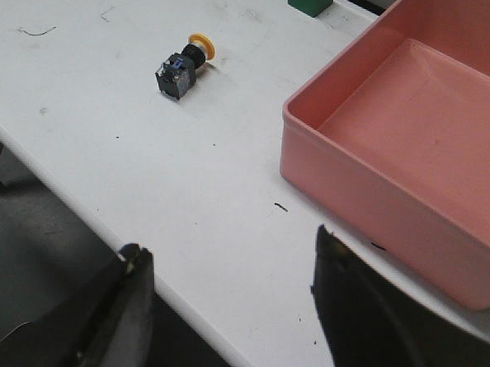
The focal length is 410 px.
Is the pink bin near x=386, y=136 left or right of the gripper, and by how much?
Estimate: 6.9 inches right.
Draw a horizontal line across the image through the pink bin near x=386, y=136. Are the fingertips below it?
Yes.
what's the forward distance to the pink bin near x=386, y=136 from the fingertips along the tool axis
13.3 inches in the pointing direction.
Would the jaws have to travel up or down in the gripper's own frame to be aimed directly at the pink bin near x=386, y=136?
Go down.
